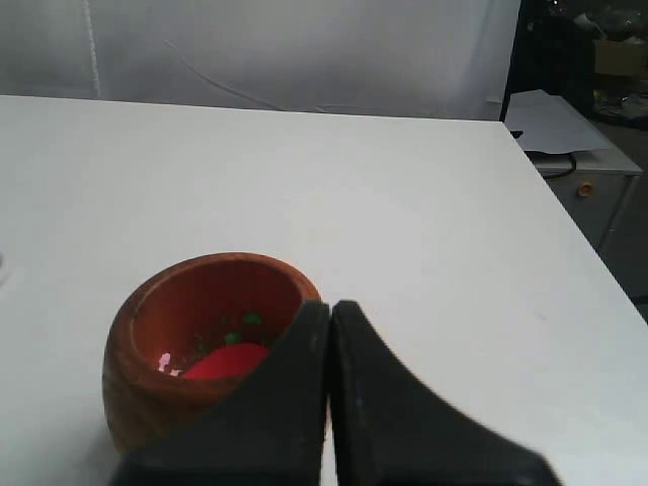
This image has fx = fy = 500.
Q1. In the actual world, point column 138, row 415 is how far from point column 480, row 275?
A1. 31.2cm

Q2. Estimate the camera's range to point column 138, row 415.
A2. 17.7cm

Q3. 50cm — is point column 69, row 67 closer than that to the camera? True or false?
A3. False

Q4. How far into the scene is point column 540, row 26, counting from the camera?
A4. 325.7cm

Q5. Which is at less depth: point column 480, row 275 or point column 591, row 171?
A5. Point column 480, row 275

